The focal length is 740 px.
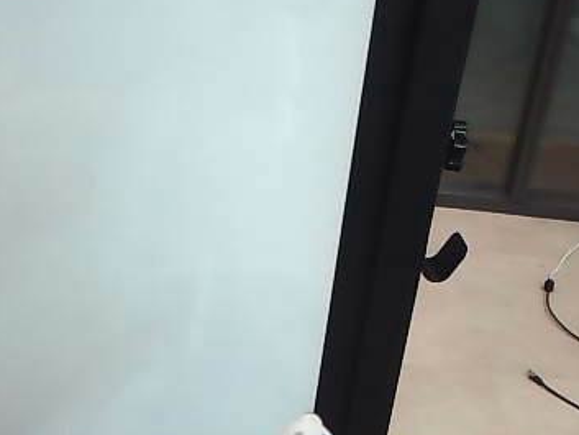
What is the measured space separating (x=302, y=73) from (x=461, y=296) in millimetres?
1731

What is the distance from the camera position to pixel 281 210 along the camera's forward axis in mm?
320

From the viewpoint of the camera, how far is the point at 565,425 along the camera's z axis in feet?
4.889

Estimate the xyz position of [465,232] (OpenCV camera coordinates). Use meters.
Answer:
(0.552, 0.046, 2.310)

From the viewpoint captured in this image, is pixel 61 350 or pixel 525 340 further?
pixel 525 340

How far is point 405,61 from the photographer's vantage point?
0.284 meters

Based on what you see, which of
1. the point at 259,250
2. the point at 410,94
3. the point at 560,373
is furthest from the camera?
the point at 560,373

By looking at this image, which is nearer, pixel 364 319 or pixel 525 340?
pixel 364 319

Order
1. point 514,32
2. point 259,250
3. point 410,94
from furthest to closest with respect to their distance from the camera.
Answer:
point 514,32 → point 259,250 → point 410,94

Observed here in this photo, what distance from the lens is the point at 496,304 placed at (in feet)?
6.312

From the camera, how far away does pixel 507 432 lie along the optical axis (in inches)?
57.51

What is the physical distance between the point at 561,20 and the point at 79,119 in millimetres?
2132

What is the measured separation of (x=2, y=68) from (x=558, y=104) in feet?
7.311

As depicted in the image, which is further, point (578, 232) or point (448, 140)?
point (578, 232)

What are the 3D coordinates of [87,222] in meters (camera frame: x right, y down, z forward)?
(-0.084, 0.002, 0.320)

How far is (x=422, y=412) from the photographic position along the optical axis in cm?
149.6

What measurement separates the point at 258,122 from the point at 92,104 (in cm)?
6.4

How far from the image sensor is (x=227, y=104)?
300 millimetres

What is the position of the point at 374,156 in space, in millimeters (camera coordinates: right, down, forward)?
(35, -25, 303)

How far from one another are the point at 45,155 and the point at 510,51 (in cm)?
212.0

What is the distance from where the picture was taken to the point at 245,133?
30.5cm

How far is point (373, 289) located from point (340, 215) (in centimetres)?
3.5

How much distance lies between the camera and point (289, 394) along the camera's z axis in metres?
0.362
